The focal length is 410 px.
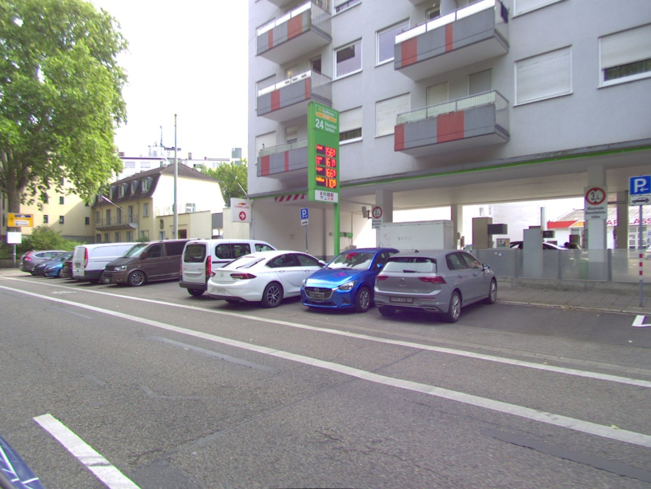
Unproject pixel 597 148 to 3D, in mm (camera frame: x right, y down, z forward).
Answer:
(7388, -2546, 11138)

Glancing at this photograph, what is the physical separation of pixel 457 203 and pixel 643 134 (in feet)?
38.6

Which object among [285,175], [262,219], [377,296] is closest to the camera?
[377,296]

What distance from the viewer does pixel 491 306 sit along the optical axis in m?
10.0

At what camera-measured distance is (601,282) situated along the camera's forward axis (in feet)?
38.0

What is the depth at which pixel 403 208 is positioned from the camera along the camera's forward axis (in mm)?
24861

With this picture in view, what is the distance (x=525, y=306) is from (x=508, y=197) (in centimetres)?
1212

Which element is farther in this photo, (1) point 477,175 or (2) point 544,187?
(2) point 544,187

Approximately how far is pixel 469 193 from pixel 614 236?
1437 inches

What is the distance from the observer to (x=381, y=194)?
17405mm

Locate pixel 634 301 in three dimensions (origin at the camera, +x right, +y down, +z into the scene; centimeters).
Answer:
(758, 135, 1008)

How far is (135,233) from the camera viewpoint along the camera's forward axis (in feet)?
165

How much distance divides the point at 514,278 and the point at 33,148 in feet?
150

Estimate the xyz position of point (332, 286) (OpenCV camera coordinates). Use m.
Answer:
(0.17, 0.95, 9.43)

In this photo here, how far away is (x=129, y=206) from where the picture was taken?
170 ft

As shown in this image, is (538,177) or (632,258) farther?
(538,177)

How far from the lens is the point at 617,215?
45.4m

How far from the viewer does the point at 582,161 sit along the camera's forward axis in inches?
479

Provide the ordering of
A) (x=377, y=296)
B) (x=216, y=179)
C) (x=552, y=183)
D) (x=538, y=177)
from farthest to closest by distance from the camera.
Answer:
(x=216, y=179)
(x=552, y=183)
(x=538, y=177)
(x=377, y=296)

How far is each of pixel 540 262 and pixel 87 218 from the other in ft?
205

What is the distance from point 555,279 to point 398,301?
673cm

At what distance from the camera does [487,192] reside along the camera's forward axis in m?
18.7

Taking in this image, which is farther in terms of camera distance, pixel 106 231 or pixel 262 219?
pixel 106 231
